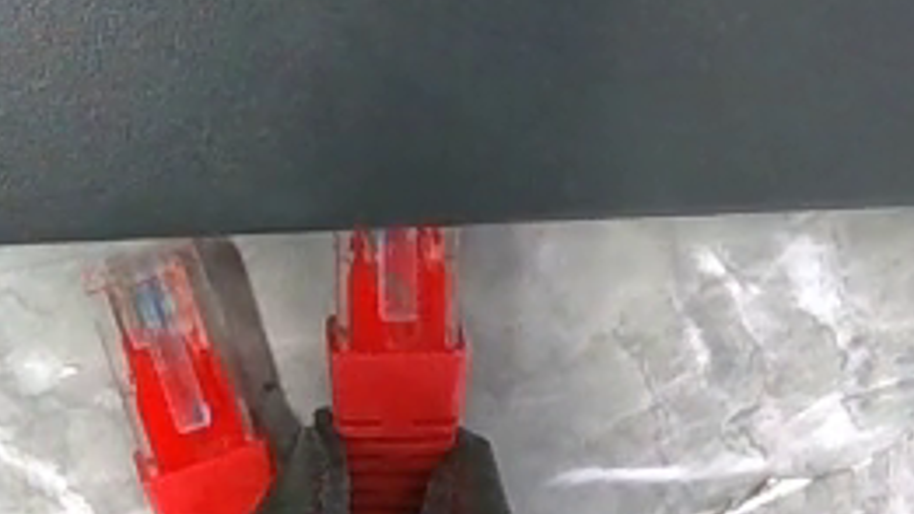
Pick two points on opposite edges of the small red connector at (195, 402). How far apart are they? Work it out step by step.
Actual size ≈ 1.1 cm
Opposite edges: (136, 425), (238, 387)
Size in pixels = √((238 − 136)² + (425 − 387)²) = 109 px
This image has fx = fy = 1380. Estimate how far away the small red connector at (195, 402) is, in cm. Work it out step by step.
Depth = focal length × actual size ÷ size in pixels = 1380 × 1.1 ÷ 109 = 13.9 cm
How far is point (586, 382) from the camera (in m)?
0.152
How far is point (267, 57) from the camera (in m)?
0.111
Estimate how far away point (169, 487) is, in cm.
14.4
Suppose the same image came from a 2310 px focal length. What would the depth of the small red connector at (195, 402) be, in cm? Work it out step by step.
Depth = focal length × actual size ÷ size in pixels = 2310 × 1.1 ÷ 109 = 23.3 cm
